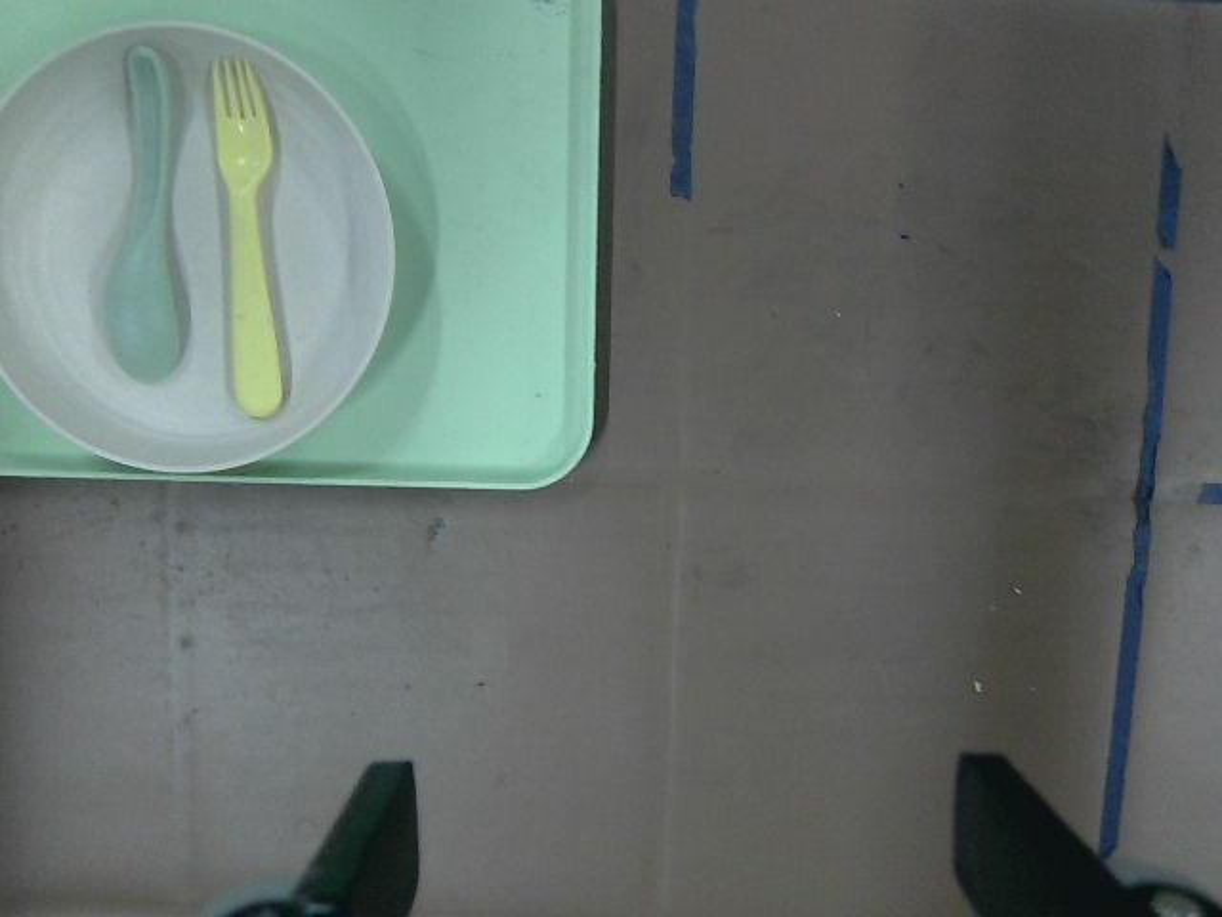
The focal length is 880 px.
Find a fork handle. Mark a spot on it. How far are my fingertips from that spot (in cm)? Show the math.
Where the fingertips would meet: at (682, 784), depth ≈ 16.0 cm
Fork handle: at (252, 319), depth ≈ 41.9 cm
Ahead = object depth − fingertip depth = 41.9 − 16.0 = 25.9 cm
Right of the fingertips ≈ -18.7 cm
Down from the fingertips ≈ -12.3 cm
Distance = √(ahead² + right² + down²) = √(25.9² + (-18.7)² + (-12.3)²) = 34.2 cm
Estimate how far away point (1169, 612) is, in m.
0.449
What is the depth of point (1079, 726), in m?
0.455
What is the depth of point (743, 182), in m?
0.423
